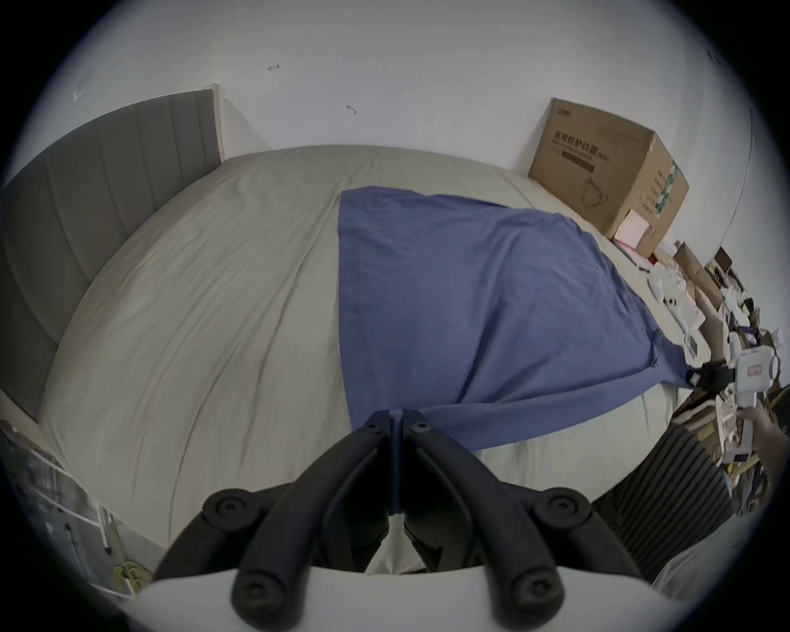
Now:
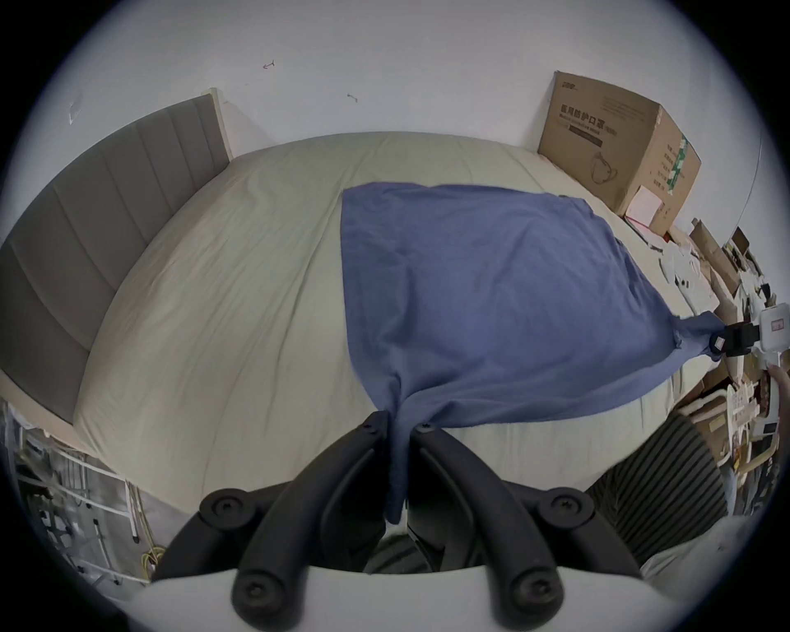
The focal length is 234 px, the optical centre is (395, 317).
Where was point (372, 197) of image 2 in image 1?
[369, 204]
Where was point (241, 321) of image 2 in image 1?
[219, 324]
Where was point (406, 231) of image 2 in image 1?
[406, 238]
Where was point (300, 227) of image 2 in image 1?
[292, 228]
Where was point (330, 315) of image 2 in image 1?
[323, 323]
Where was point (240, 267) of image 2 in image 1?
[223, 265]
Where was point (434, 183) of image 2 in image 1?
[431, 192]
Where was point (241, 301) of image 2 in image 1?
[220, 302]
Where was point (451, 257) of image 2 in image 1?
[455, 267]
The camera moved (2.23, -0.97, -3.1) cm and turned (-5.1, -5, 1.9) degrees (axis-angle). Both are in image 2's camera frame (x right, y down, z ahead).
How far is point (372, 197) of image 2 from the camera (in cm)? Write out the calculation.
Same point in image 1: (369, 204)
Lens distortion: too large to triangulate
Depth by eye ≈ 39.4 cm
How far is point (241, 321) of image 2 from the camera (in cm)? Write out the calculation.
Same point in image 1: (219, 324)
Lens distortion: too large to triangulate
Depth by eye ≈ 23.6 cm
